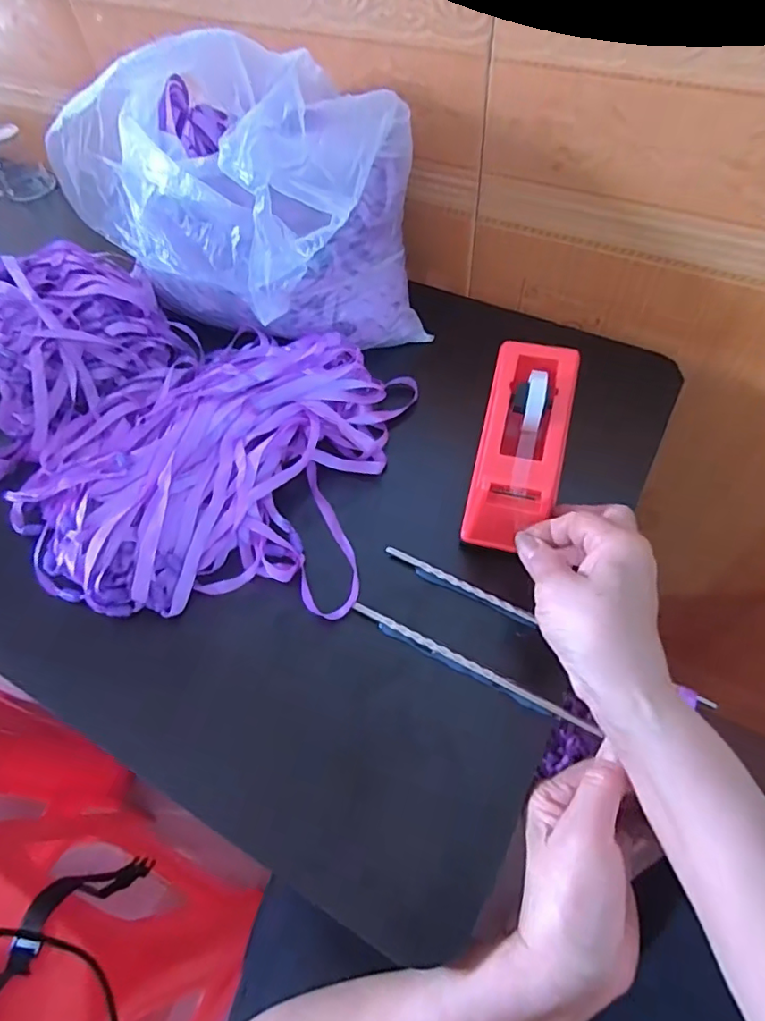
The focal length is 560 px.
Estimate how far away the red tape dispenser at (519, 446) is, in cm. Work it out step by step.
Opposite edges: (543, 345), (500, 551)
Real size ≈ 14.8 cm
Size in the image = √((543 - 500)² + (551 - 345)²) = 210 px
Depth = focal length · real size / size in the image = 560 · 14.8 / 210 = 39.5 cm
